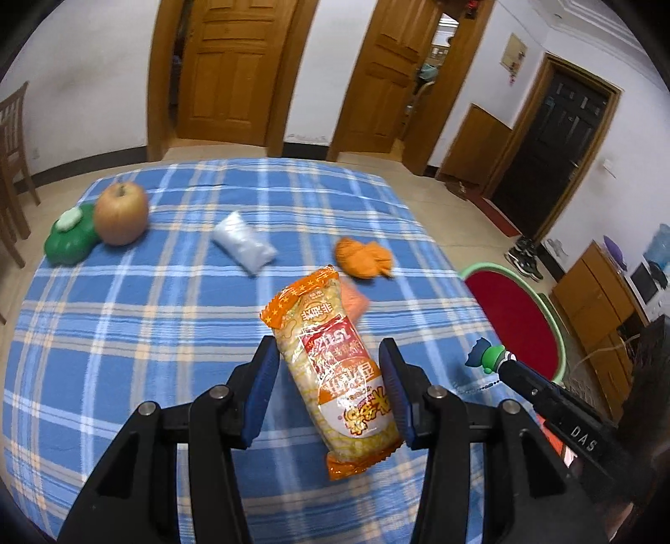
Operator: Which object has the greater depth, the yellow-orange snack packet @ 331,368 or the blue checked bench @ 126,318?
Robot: blue checked bench
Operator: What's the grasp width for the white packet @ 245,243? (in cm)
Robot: 3.5
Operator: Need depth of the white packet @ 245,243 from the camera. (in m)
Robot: 0.229
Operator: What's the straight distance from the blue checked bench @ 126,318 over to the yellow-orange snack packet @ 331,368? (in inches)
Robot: 7.3
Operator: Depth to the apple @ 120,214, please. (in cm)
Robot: 18.3
